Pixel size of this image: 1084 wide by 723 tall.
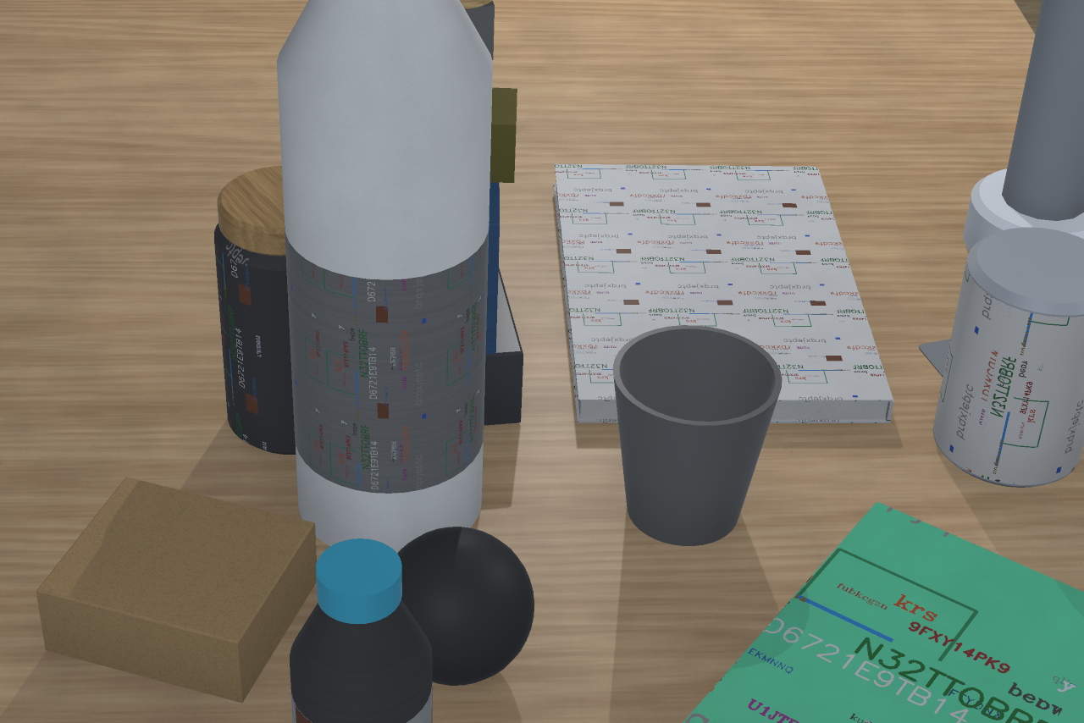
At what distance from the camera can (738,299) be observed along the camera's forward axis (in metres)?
1.034

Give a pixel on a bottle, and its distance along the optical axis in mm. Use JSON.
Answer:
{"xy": [361, 643], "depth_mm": 661}

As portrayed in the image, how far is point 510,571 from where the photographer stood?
0.786m

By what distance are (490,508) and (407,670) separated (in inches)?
9.44

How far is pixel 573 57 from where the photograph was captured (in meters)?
1.293

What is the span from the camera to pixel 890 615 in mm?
817

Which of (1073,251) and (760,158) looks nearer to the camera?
(1073,251)

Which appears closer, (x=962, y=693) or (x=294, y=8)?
(x=962, y=693)

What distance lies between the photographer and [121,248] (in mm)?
1079

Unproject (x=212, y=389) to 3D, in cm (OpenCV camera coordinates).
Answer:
(-16.9, 1.5, 97.4)

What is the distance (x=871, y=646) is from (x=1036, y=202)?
37.0 cm

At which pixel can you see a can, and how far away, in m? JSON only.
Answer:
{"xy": [1016, 361], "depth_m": 0.889}

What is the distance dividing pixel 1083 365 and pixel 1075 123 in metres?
0.201

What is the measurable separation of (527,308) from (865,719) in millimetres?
356

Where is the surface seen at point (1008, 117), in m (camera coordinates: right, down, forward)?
(0.307, -0.161, 1.247)

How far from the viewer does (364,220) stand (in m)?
0.767

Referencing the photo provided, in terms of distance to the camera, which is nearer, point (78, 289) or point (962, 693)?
point (962, 693)

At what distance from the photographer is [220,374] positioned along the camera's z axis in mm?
985

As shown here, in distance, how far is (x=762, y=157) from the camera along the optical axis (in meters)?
1.192
